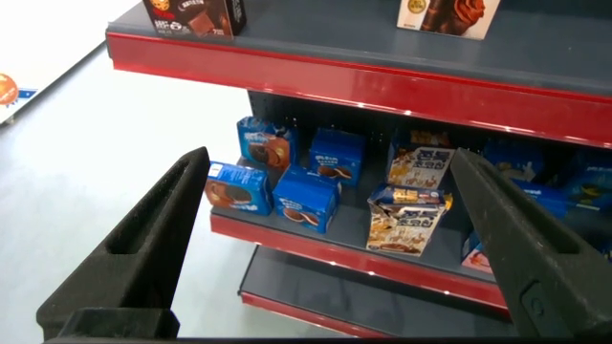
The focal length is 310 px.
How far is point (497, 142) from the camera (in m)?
0.605
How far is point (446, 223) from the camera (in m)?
0.635
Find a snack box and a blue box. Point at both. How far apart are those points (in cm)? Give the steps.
Snack box: pixel (269, 139), depth ≈ 67.8 cm
Blue box: pixel (337, 149), depth ≈ 65.7 cm
Difference in the image plane ≈ 14.7 cm
Depth difference = 67.8 - 65.7 = 2.1 cm
Distance = sqrt(difference in the image plane^2 + depth difference^2) = sqrt(14.7^2 + 2.1^2) = 14.8 cm
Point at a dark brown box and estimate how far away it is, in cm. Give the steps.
Position in the image: (184, 18)
Edges: (151, 19), (246, 19)
Apparent size = 246 - 151 = 95 px
Actual size ≈ 9.6 cm
Distance from the camera = focal length * actual size / apparent size = 310 * 9.6 / 95 = 31.3 cm
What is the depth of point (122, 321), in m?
0.063
